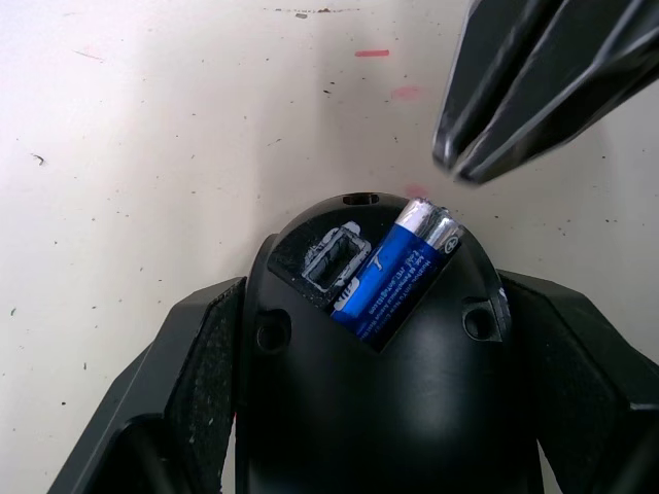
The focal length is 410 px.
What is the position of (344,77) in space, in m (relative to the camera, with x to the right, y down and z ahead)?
(0.004, -0.055, 0.131)

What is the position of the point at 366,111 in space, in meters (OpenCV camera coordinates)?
(0.010, -0.042, 0.125)

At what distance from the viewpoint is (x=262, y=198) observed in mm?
117

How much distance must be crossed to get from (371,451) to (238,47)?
130 mm

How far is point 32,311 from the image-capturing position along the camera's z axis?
0.357ft

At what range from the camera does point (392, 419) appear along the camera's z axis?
0.07 metres

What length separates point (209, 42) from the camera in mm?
139

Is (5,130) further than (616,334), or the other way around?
(5,130)

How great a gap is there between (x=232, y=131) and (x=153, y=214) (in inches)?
1.37

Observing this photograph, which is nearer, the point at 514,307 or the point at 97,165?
the point at 514,307

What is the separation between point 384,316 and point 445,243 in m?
0.02

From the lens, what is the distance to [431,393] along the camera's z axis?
75mm

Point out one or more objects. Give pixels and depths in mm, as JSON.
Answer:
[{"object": "blue battery", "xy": [396, 278], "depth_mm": 81}]

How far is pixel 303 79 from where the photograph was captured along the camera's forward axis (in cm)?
13.1

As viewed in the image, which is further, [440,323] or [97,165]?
[97,165]

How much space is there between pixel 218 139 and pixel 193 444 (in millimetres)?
91

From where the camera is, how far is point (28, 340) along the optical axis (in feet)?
0.35

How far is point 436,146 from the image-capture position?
0.07 m
